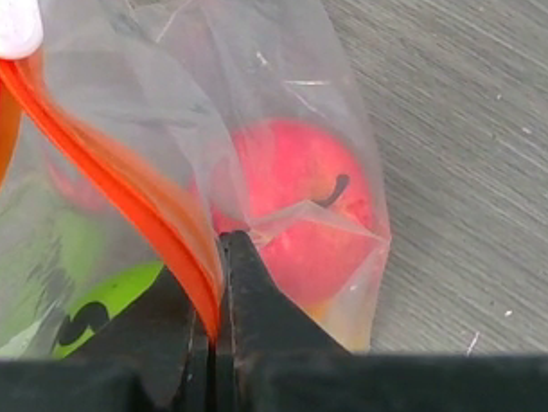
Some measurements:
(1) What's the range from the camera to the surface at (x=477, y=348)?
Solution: 36 centimeters
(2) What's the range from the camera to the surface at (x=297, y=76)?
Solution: 35 centimeters
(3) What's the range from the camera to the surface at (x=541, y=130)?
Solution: 36 centimeters
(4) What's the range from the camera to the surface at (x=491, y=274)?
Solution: 36 centimeters
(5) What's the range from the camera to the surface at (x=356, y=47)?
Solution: 36 centimeters
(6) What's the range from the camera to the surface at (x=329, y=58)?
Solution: 36 centimeters
